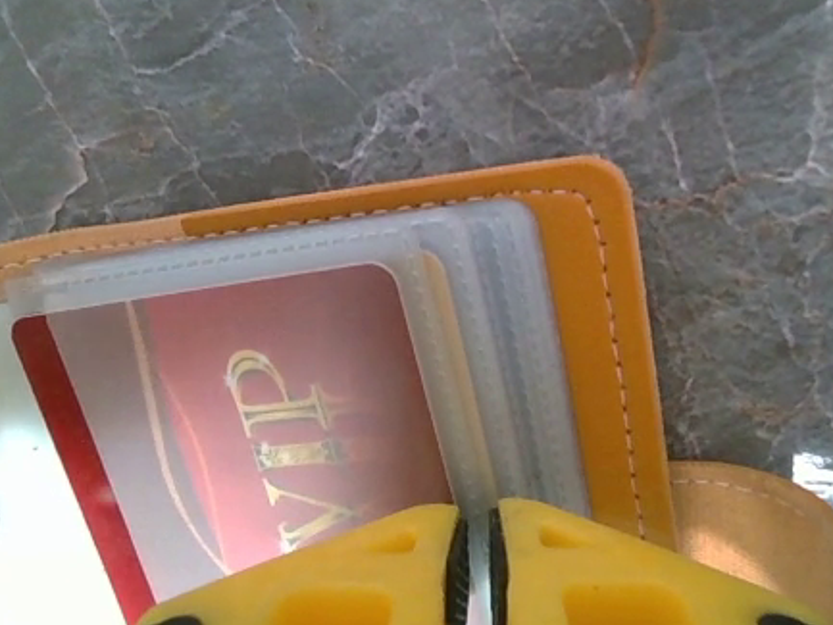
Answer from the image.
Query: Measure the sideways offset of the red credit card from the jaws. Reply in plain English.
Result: Looks like 3.1 centimetres left.
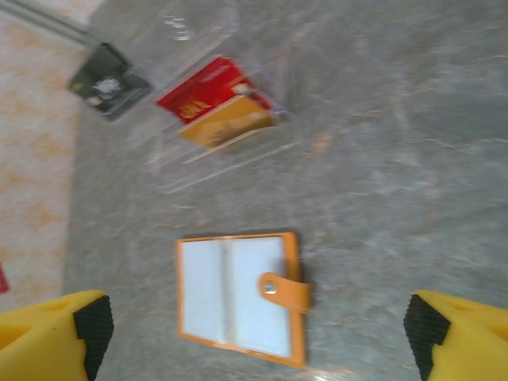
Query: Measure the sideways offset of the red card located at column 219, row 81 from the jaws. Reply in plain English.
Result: Looks like 3.0 centimetres left.
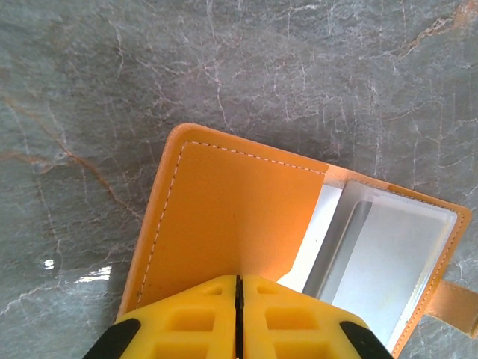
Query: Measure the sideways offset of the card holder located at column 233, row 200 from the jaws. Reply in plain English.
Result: Looks like 0.2 centimetres left.
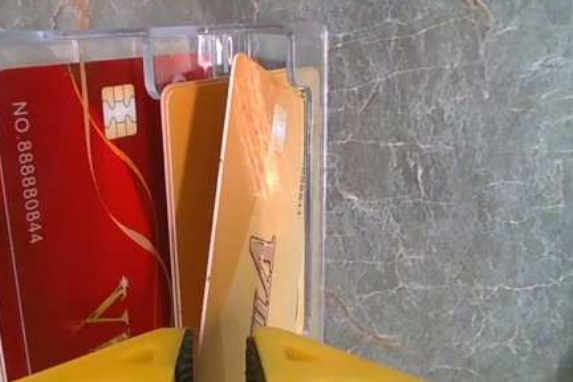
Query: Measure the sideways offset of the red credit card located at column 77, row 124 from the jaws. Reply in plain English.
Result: Looks like 2.8 centimetres left.
